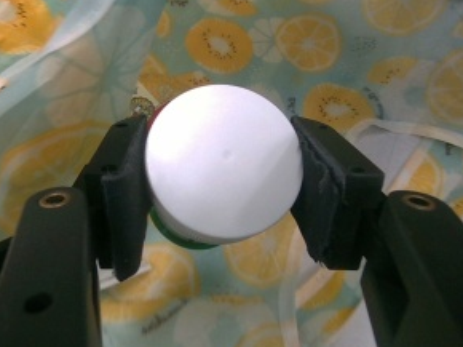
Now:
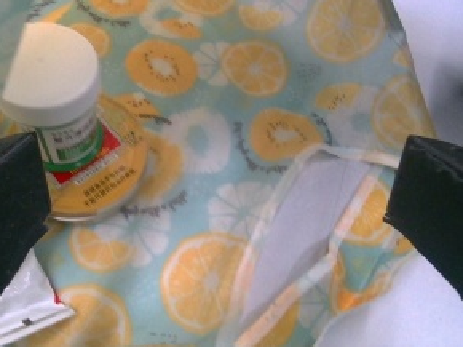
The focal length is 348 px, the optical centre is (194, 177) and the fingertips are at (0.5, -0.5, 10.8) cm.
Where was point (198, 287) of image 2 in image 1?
[257, 248]
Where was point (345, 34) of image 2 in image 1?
[404, 5]
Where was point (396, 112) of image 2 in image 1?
[452, 86]
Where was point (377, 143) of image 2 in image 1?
[429, 117]
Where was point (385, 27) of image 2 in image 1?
out of view
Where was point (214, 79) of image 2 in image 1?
[269, 55]
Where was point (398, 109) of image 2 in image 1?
[454, 83]
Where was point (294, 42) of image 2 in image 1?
[349, 15]
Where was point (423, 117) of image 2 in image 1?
out of view
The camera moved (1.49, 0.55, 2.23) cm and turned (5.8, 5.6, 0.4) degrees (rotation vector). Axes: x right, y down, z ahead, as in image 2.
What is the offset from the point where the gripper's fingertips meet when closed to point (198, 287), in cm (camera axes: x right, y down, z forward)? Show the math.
In image 1: (257, 248)
Lens distortion: small
Without the rotation = (257, 248) rotated by (-5.8, -5.6, -0.4) degrees = (224, 284)
Shift in x = 224 - 198 = 26 px
Pixels from centre = 224 - 194 = 30 px
Depth = (focal length * move right - pixels from centre * move ahead) / shift = (348 * 1.49 - 30 * 2.23) / 26 = (518.52 - 66.9) / 26 = 451.62 / 26 = 17.4 cm
Right of the camera = (x - centre x) * depth / focal length = (198 - 194) * 17.4 / 348 = 0.2 cm
Down from the camera = (y - centre y) * depth / focal length = (287 - 177) * 17.4 / 348 = 5.5 cm
Offset = (right, down, depth) - fingertips = (0.2, 5.5, 17.4) - (0.5, -0.5, 10.8) = (-0.3, 6.0, 6.6) cm
Is that point where the fingertips would close? no
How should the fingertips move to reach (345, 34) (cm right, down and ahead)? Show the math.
In image 1: (404, 5)
Lens distortion: small
Without the rotation = (404, 5) rotated by (-5.8, -5.6, -0.4) degrees = (352, 53)
Shift in y = 53 - 34 = 19 px
Pixels from centre = 53 - 177 = -124 px
Depth = (focal length * move down - pixels from centre * move ahead) / shift = (348 * 0.55 - (-124) * 2.23) / 19 = (191.4 - (-276.52)) / 19 = 467.92 / 19 = 24.6 cm
Right of the camera ~ 10.8 cm
Down from the camera ~ -10.2 cm
Offset = (right, down, depth) - fingertips = (10.8, -10.2, 24.6) - (0.5, -0.5, 10.8) = (10.3, -9.7, 13.8) cm
Is that point where the fingertips would close? no
